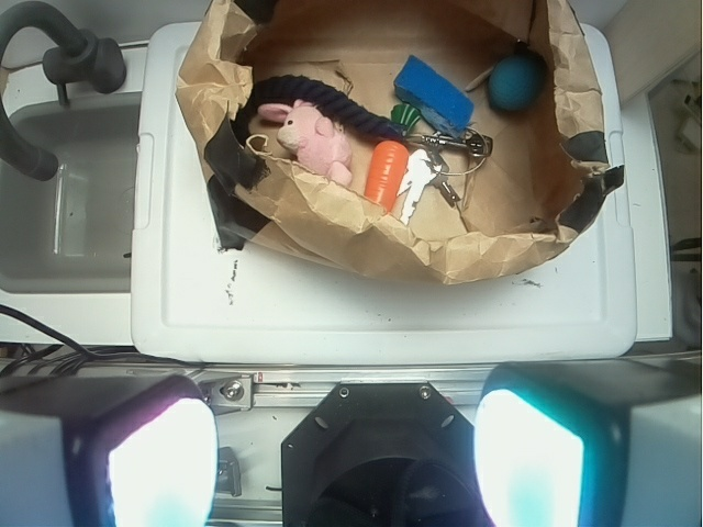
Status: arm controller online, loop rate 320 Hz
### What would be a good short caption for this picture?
Assorted toys and keys in a paper bag

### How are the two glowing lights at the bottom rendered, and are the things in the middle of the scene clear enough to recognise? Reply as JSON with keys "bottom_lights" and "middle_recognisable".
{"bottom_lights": "overexposed", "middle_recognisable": true}

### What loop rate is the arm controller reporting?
The arm controller is reporting a loop rate of 320 Hz.

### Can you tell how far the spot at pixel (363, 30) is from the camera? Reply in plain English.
Approximately 0.296m.

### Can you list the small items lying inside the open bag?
Pink plush animal, toy carrot, blue sponge, keys, dark rope, blue ball

